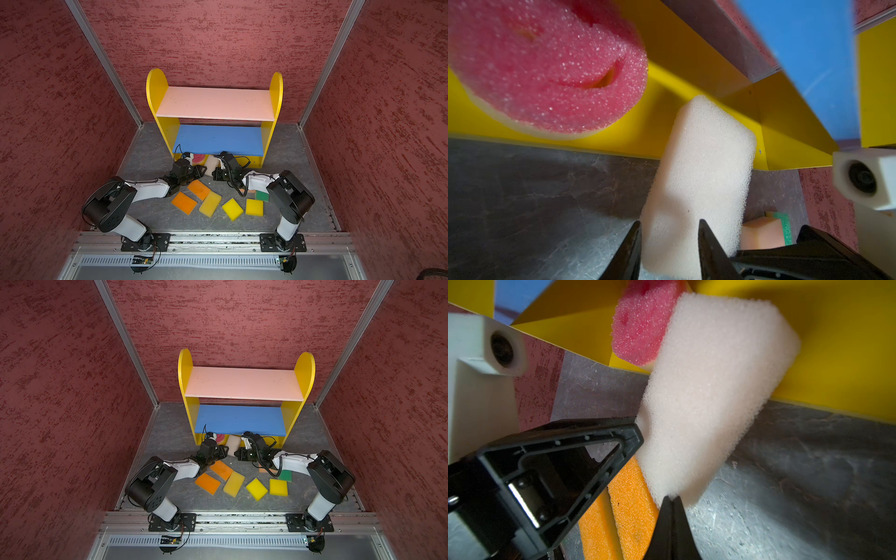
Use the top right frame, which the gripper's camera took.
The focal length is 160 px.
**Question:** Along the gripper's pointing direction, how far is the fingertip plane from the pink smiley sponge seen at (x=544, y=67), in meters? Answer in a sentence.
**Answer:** The gripper's remaining advance to be level with the pink smiley sponge seen at (x=544, y=67) is 0.024 m.

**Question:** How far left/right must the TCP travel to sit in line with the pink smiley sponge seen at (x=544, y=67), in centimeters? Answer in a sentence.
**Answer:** The left/right displacement of the pink smiley sponge seen at (x=544, y=67) relative to the tool tip is 6.1 cm to the left.

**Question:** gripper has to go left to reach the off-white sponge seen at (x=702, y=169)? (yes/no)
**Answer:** No.

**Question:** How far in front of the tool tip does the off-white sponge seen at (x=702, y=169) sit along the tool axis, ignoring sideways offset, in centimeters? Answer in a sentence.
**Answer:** Moving straight along its axis, the tool tip reaches the level of the off-white sponge seen at (x=702, y=169) after 2.9 cm.

